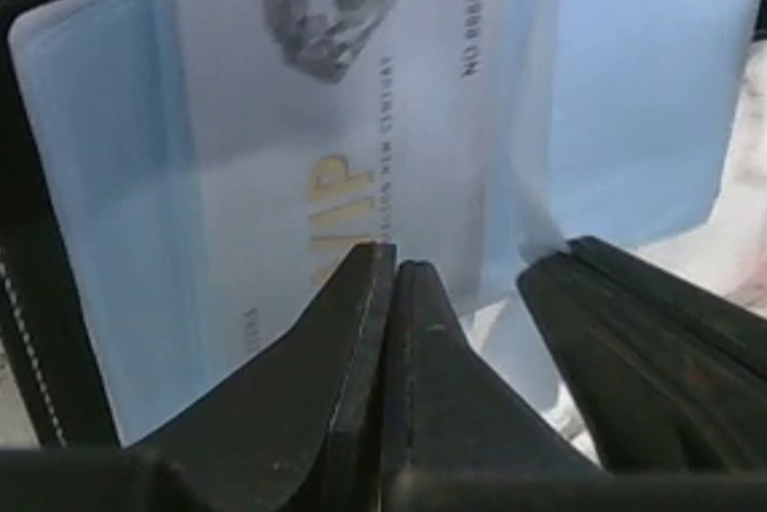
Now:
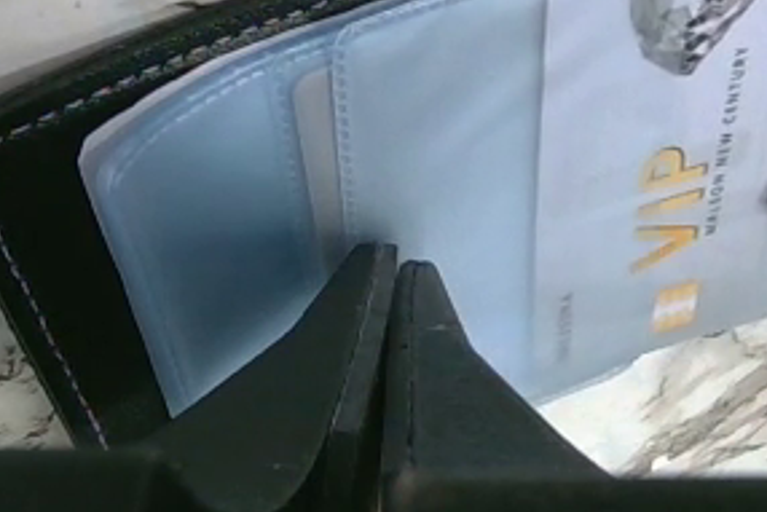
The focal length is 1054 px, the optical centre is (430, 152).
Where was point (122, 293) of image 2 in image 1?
[56, 231]
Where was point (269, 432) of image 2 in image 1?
on the gripper
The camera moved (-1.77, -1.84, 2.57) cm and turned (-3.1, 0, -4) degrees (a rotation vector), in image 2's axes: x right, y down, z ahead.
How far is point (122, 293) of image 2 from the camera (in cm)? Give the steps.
Match in image 1: (56, 231)
Lens distortion: small
With the camera's turn undone = (56, 231) rotated by (3.1, 0, 4) degrees = (54, 148)
Shift in y = 148 - 293 = -145 px
Pixels from centre = 148 - 152 = -4 px
Depth = (focal length * move down - pixels from centre * move ahead) / shift = (1054 * (-1.84) - (-4) * 2.57) / (-145) = (-1939.36 - (-10.28)) / (-145) = -1929.08 / (-145) = 13.3 cm
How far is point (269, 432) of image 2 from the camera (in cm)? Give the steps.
Match in image 1: it moves with the camera, so can't triangulate
Estimated depth: about 8.3 cm
